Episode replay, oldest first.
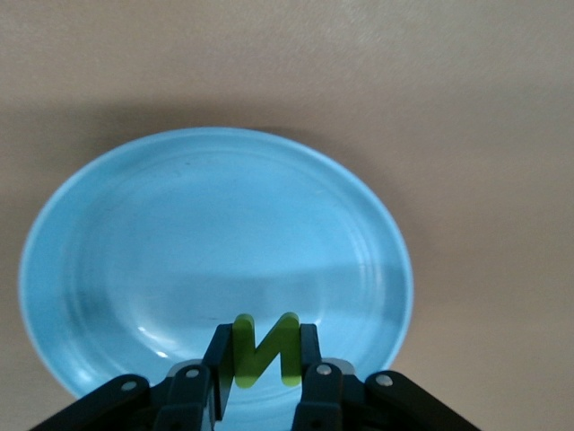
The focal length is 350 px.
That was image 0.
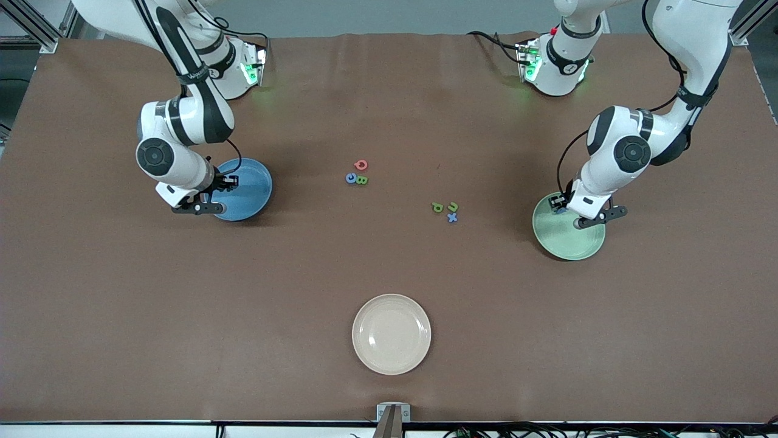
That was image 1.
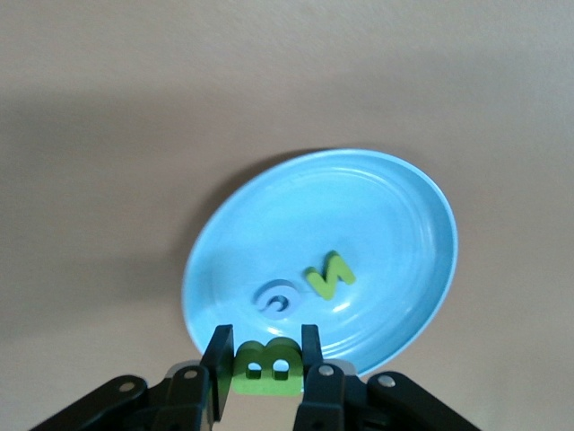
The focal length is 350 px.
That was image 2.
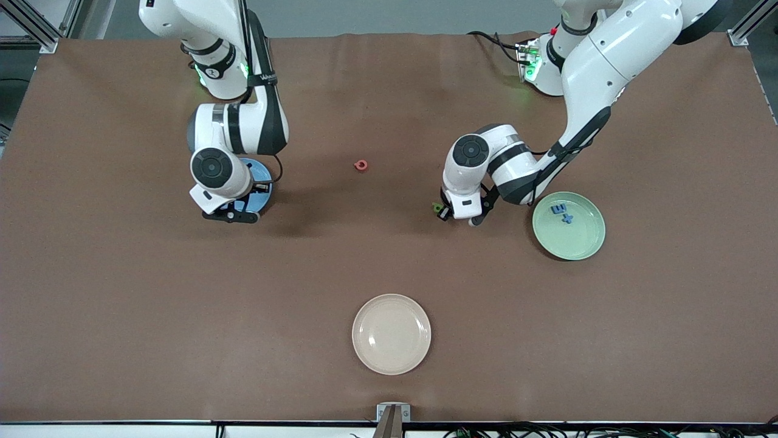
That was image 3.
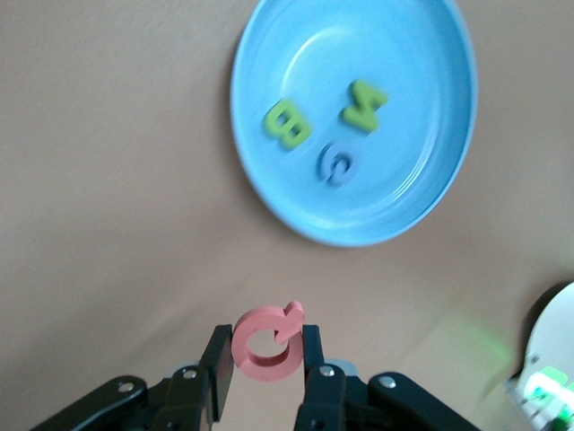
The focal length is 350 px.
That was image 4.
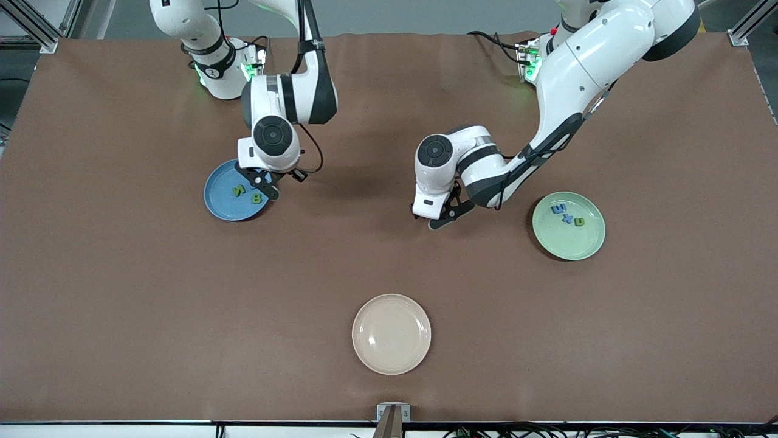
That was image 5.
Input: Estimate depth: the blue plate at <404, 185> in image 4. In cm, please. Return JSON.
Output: {"result_cm": 28.4}
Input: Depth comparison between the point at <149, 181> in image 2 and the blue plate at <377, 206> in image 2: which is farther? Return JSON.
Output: {"result": "blue plate at <377, 206> in image 2"}
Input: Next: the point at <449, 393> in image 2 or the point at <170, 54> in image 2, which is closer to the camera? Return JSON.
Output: {"result": "point at <170, 54> in image 2"}
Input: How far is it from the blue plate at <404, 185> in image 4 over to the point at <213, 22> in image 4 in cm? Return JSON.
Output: {"result_cm": 18.4}
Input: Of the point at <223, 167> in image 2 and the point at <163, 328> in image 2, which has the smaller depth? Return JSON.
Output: {"result": "point at <223, 167> in image 2"}
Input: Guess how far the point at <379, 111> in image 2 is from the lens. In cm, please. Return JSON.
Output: {"result_cm": 22.5}
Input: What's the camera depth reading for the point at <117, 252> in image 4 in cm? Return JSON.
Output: {"result_cm": 22.4}
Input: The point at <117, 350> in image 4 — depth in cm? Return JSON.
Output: {"result_cm": 23.7}
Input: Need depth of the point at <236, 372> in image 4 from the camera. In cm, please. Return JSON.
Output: {"result_cm": 27.3}
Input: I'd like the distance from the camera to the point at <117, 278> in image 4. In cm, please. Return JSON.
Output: {"result_cm": 22.7}
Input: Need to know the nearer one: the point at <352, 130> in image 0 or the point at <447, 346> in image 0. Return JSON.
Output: {"result": "point at <352, 130> in image 0"}
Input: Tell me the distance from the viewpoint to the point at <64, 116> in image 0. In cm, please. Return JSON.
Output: {"result_cm": 16.3}
